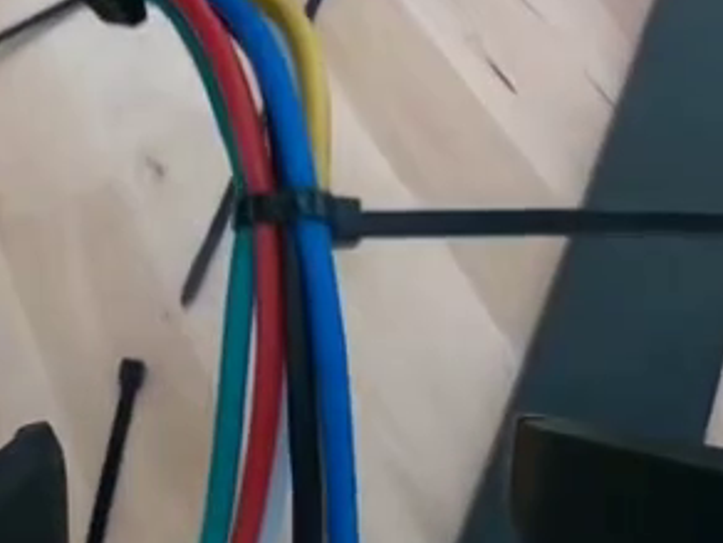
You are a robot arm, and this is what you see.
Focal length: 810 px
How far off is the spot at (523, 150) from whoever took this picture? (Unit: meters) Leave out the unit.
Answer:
0.29
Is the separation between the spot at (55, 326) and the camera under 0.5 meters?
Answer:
yes
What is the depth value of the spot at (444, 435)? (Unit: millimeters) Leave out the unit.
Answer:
236
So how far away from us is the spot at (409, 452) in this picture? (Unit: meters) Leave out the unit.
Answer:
0.23
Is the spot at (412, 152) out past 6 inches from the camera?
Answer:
yes
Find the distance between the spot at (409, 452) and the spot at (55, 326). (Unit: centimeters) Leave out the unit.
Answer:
11
